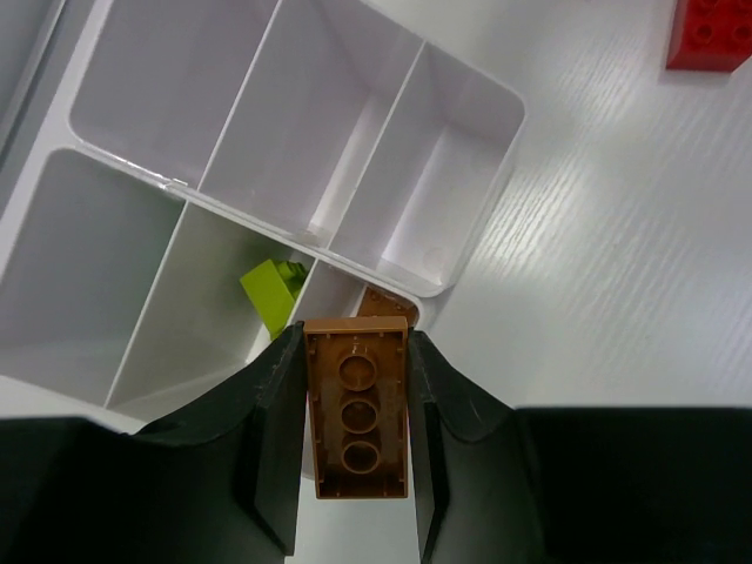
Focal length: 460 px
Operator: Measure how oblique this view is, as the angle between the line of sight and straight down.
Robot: 14°
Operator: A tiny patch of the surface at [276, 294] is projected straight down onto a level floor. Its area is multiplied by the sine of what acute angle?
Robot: 88°
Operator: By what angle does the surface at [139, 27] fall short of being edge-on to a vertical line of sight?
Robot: 4°
